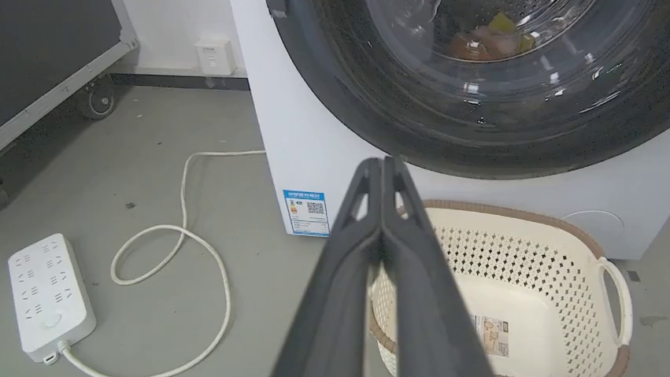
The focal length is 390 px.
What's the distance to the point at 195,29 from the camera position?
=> 110.8 centimeters
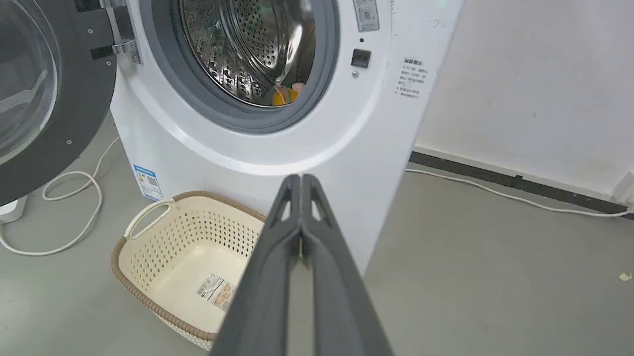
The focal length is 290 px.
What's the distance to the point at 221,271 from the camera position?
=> 64.1 centimeters
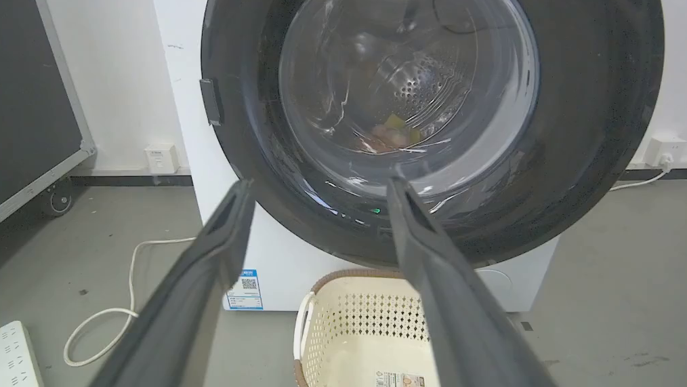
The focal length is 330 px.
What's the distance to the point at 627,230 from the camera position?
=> 93.2 centimeters
